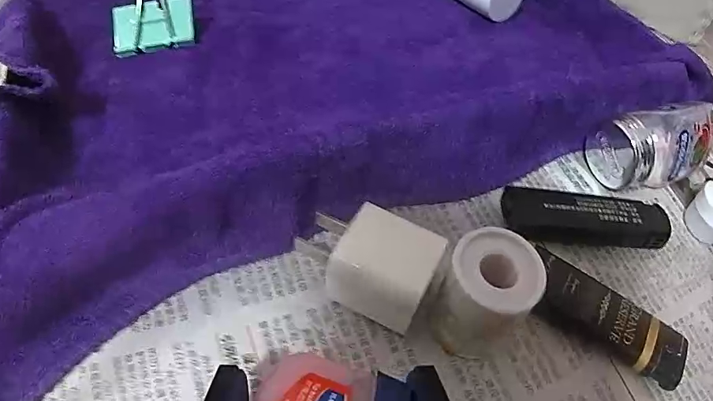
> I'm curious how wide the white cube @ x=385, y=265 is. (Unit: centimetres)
2.9 cm
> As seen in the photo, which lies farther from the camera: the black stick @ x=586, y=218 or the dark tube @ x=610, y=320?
The black stick
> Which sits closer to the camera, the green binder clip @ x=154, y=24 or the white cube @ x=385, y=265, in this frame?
The white cube
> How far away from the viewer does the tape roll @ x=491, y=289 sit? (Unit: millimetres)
127 mm
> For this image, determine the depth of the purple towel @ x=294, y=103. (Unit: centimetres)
20.1 cm
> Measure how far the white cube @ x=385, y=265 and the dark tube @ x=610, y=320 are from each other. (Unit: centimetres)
8.2 cm
